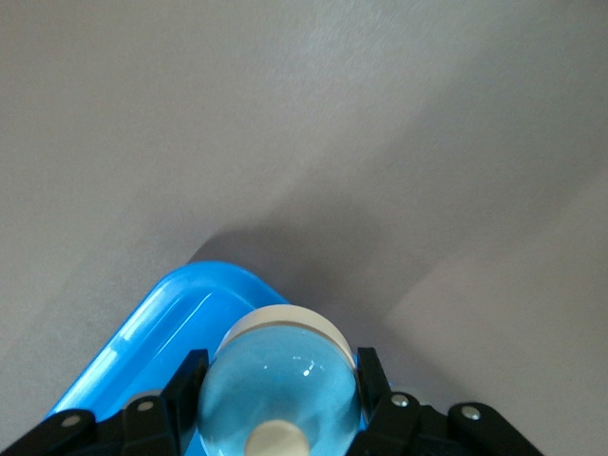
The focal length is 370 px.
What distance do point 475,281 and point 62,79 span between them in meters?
0.252

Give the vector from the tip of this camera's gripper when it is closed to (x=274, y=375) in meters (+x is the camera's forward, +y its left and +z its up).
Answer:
(-0.049, -0.001, 0.014)

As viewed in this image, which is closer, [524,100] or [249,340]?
[249,340]

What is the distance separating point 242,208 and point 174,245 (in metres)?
0.044

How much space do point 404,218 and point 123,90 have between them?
0.165m

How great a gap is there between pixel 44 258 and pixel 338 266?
16.5 centimetres

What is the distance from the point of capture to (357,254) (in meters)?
0.210

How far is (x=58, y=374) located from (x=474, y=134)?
0.277m

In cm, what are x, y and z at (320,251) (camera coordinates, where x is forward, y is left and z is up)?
(20.9, -0.8, -1.2)

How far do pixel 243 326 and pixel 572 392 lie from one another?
22.5cm

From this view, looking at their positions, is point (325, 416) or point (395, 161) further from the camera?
point (395, 161)

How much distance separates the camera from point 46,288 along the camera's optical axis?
0.678 feet

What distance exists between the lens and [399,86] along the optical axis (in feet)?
0.640

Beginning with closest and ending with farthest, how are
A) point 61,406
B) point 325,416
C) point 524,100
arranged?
1. point 325,416
2. point 61,406
3. point 524,100

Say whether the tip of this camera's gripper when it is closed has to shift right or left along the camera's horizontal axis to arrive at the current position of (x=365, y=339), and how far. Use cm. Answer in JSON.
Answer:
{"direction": "right", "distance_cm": 4.6}

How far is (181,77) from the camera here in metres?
0.190

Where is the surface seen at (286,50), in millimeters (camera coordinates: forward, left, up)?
(190, 10, 93)

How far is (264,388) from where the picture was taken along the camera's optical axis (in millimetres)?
113

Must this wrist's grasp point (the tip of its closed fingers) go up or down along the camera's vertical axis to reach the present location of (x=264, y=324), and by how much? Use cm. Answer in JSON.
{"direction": "up", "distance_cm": 2.6}

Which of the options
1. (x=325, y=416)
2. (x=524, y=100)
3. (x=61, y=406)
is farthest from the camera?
(x=524, y=100)

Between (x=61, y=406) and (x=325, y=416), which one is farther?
(x=61, y=406)

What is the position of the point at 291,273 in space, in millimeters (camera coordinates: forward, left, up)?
(210, 9, -25)

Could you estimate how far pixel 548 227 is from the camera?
0.696 ft

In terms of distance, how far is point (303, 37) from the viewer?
0.189 m

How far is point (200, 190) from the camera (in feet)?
0.657

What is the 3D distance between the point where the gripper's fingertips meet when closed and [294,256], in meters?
0.063

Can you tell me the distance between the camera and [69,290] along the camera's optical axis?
8.16 inches
